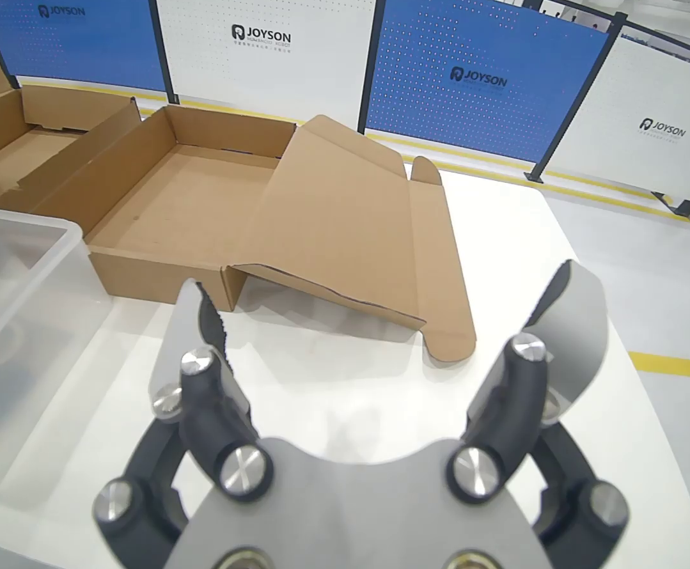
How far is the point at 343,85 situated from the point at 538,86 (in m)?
1.334

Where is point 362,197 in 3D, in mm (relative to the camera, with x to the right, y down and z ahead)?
(26, -122, 423)

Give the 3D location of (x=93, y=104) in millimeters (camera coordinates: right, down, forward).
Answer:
(-409, -289, 475)

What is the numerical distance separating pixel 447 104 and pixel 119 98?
85.03 inches

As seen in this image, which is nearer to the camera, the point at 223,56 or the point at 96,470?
the point at 96,470

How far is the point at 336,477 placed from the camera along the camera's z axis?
0.199 ft

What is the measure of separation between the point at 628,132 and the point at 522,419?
9.597 ft

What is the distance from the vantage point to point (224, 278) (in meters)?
0.287

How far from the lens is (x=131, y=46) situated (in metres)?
2.069

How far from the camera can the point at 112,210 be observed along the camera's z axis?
0.401 meters

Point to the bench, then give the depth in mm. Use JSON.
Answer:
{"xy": [342, 375], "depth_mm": 296}

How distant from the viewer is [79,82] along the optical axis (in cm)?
230.3

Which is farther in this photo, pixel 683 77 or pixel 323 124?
pixel 683 77

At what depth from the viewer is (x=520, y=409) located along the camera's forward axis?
2.70 inches

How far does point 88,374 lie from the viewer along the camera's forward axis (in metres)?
0.272

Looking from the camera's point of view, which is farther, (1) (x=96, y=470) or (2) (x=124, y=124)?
(2) (x=124, y=124)

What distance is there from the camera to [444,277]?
1.262 ft

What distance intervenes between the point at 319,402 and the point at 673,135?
10.081ft
